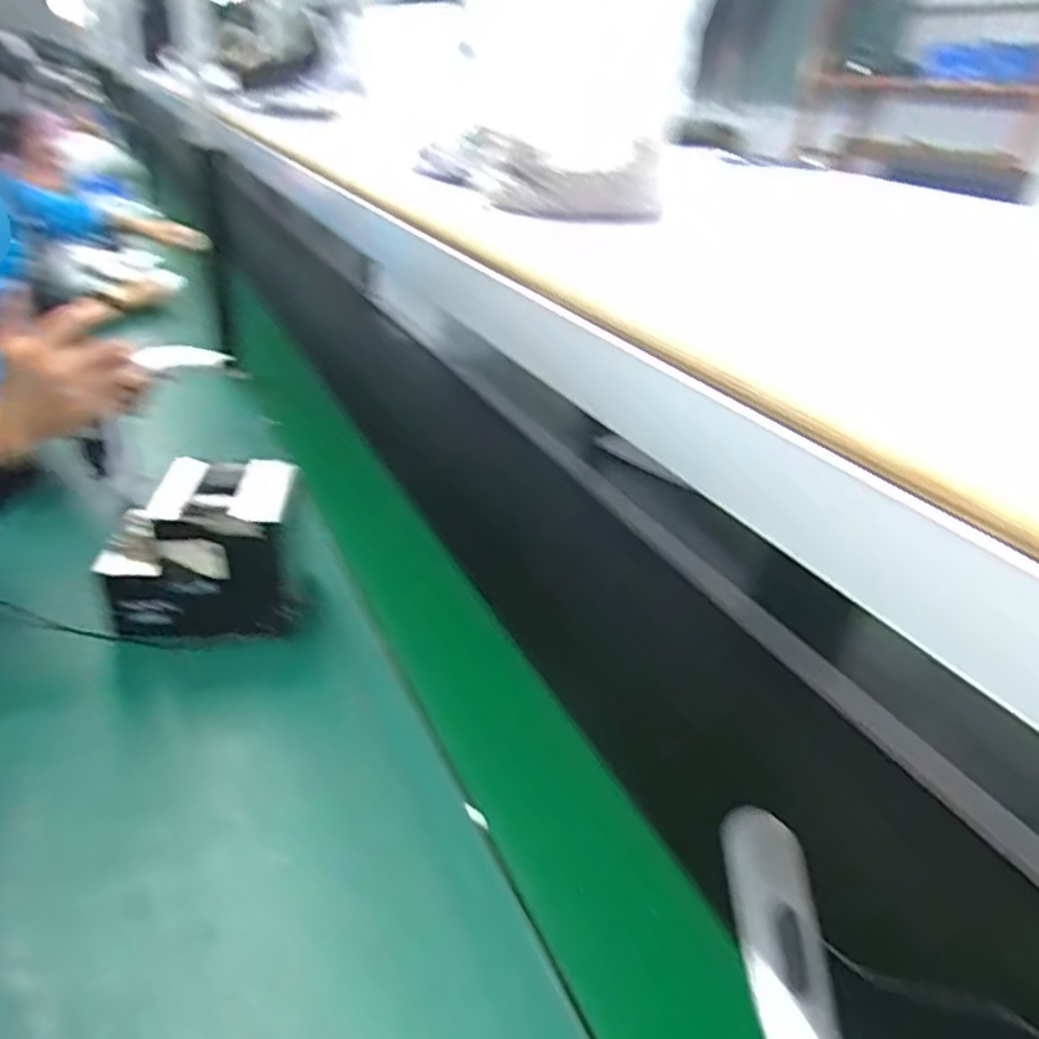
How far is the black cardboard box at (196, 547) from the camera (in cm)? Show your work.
Endpoints: (94, 561), (291, 561)
Actual span ≈ 21.1 cm
Apparent span = 291 − 94 = 197 px
Focal length ≈ 750 px
Depth = focal length × actual span ÷ apparent span = 750 × 21.1 ÷ 197 = 80.3 cm
